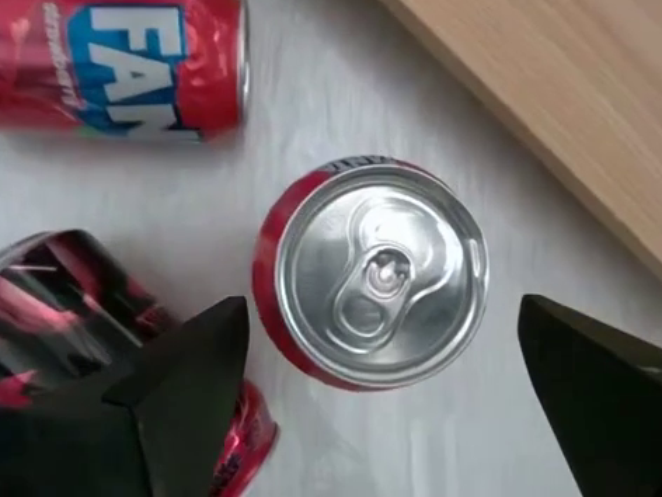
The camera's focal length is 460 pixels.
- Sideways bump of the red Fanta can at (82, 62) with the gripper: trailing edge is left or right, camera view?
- right
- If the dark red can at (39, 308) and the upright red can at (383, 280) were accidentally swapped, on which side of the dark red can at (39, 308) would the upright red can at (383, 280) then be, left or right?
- left
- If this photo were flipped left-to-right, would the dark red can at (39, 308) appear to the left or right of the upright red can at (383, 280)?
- right
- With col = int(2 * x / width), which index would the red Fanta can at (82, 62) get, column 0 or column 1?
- column 0
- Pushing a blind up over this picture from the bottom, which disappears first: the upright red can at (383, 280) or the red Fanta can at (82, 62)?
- the upright red can
